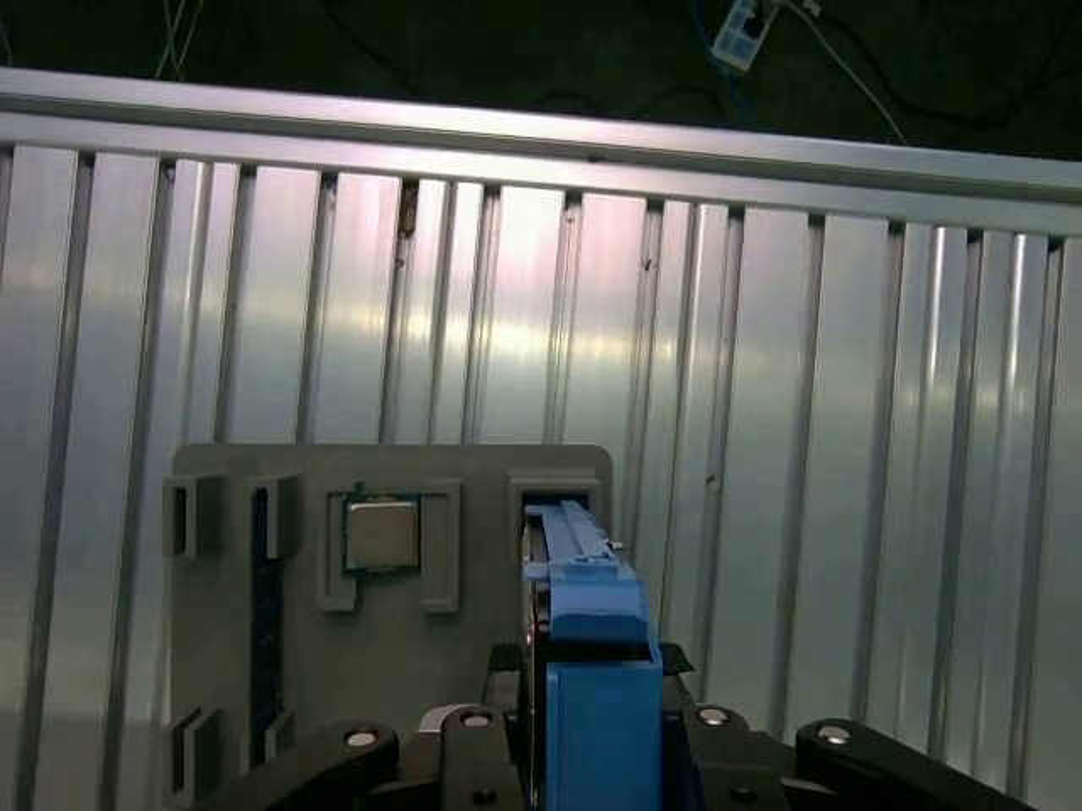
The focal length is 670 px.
Q1. If the long dark blue stick at 264,609 were slid straight up to the top edge of the photo, would it still be in the left half?
A1. yes

Q2. If the left and right halves of the photo were swapped, would the long dark blue stick at 264,609 end up in the right half?
A2. yes

